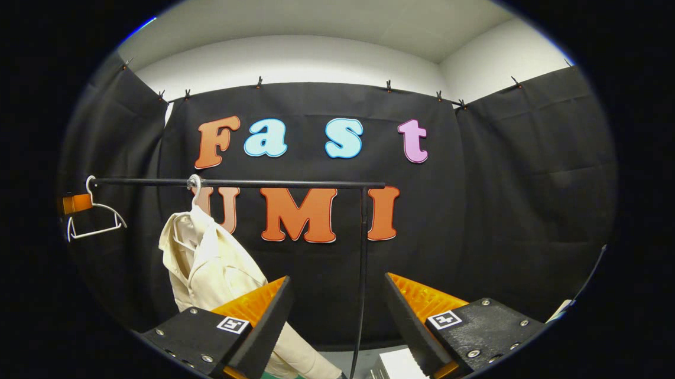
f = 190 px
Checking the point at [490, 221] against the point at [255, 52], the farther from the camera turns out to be the point at [255, 52].
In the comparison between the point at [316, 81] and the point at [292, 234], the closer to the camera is the point at [292, 234].
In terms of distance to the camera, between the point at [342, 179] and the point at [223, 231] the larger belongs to the point at [342, 179].
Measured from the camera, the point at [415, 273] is 40.6 in away.
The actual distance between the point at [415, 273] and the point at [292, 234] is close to 32.2 in.
